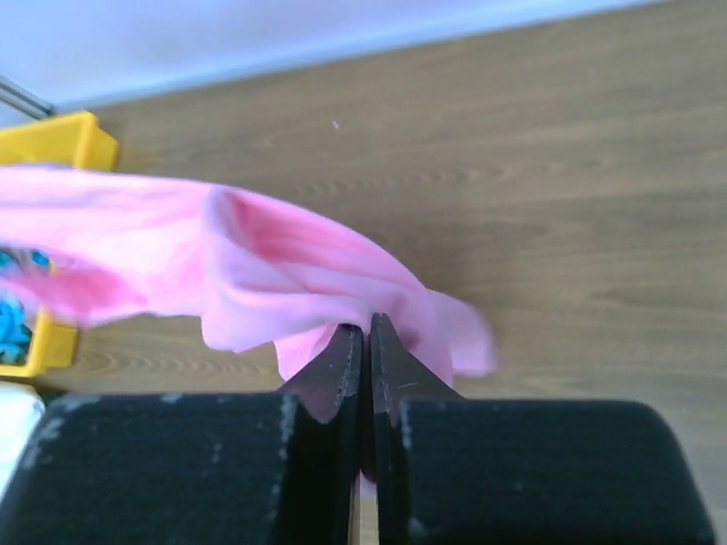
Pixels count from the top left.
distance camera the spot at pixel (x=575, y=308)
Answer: around 41.3 cm
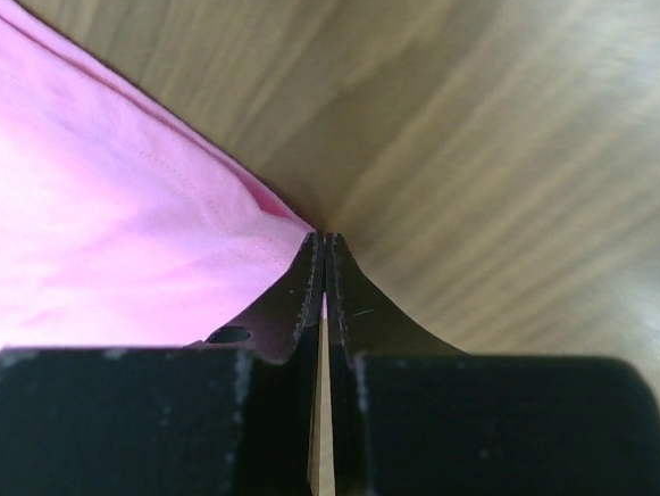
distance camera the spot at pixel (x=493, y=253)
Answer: around 13.9 cm
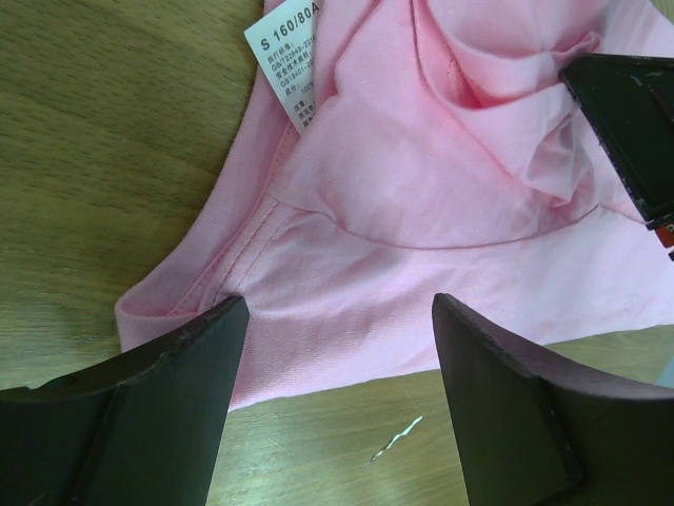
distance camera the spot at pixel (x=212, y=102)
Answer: around 12.3 cm
